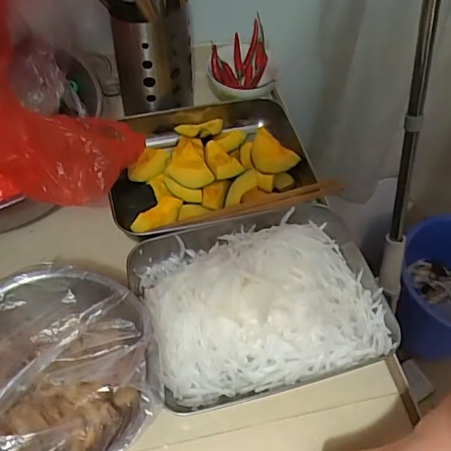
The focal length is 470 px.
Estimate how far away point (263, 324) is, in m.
0.468
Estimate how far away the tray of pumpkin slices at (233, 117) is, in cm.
62.1
